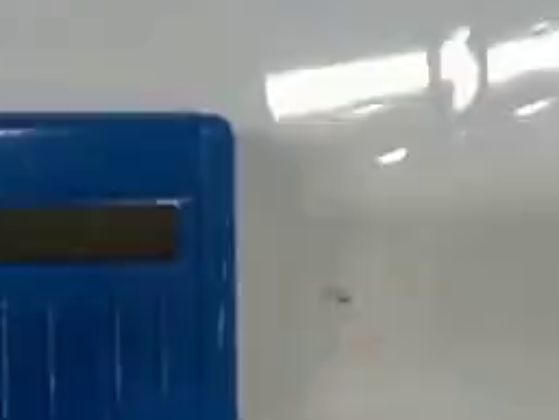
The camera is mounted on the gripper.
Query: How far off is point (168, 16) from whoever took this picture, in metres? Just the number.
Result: 0.186
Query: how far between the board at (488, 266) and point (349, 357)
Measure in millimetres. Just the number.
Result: 38
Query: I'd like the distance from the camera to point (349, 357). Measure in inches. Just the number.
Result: 7.6
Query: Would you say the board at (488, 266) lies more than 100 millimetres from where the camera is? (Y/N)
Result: Y
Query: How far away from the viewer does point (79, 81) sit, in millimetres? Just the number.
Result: 182
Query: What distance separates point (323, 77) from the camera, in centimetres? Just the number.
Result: 19.2
